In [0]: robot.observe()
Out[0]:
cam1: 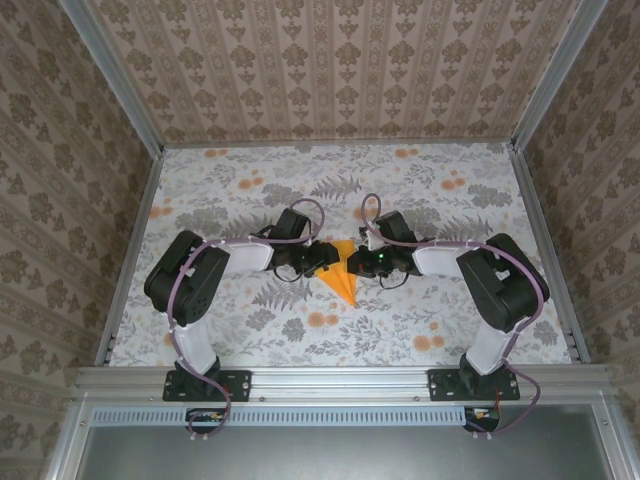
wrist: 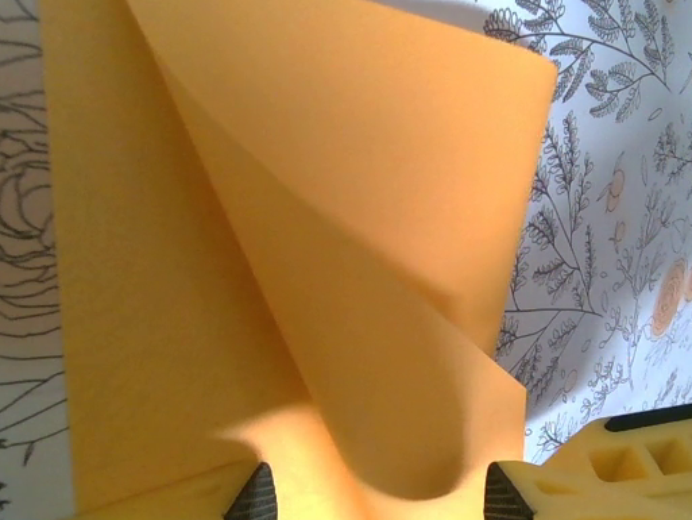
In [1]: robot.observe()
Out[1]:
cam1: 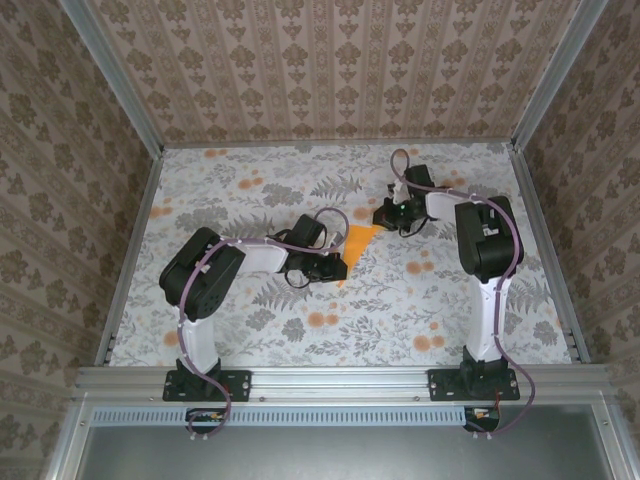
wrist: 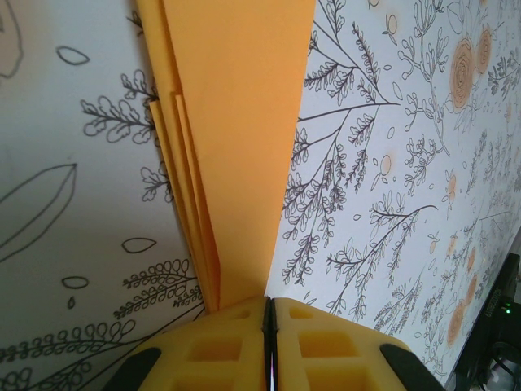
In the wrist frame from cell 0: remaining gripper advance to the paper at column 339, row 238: 0.6 inches.
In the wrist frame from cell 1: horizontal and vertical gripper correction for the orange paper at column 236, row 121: Left by 0.3 inches; up by 2.2 inches.
